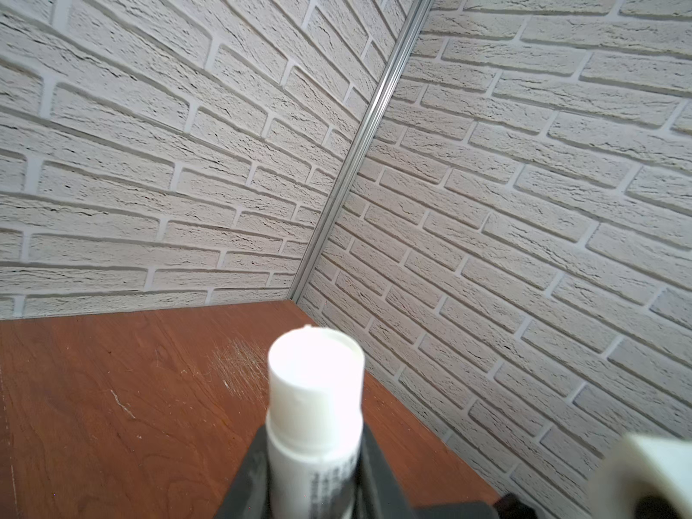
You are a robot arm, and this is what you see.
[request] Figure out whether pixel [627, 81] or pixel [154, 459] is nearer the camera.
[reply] Pixel [154, 459].
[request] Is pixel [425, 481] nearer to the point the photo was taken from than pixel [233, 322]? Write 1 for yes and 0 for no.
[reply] 1
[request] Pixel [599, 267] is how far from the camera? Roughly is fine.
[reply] 54 centimetres.
